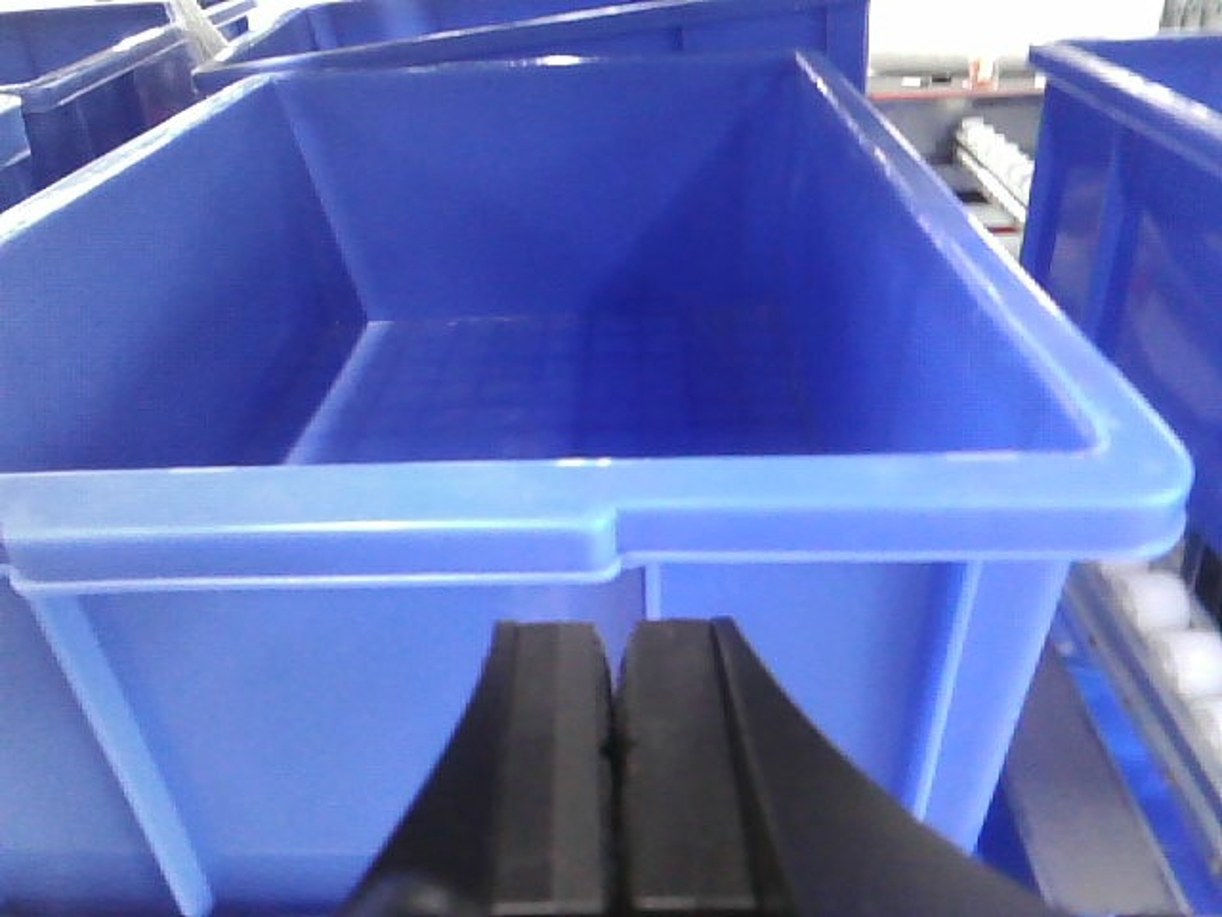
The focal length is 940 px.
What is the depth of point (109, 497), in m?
0.20
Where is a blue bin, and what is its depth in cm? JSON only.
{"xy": [837, 37], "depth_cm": 65.5}
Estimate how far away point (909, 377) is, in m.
0.33
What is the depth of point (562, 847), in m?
0.07
